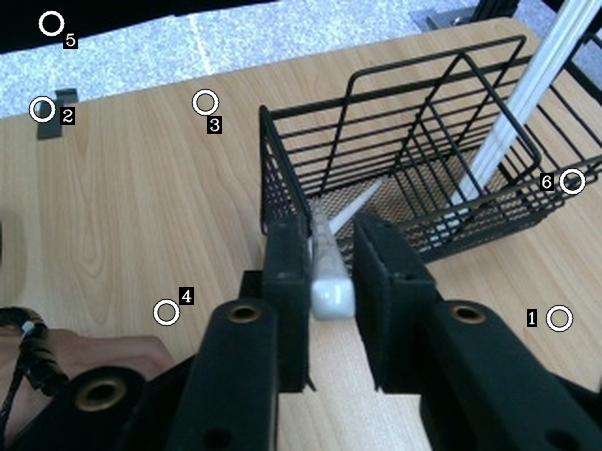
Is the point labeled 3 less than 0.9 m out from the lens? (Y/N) Y
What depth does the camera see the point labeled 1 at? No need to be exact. 0.31 m
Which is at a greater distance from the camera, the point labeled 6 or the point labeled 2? The point labeled 2
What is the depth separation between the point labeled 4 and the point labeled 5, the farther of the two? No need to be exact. 0.82 m
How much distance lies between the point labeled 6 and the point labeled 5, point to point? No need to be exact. 1.32 m
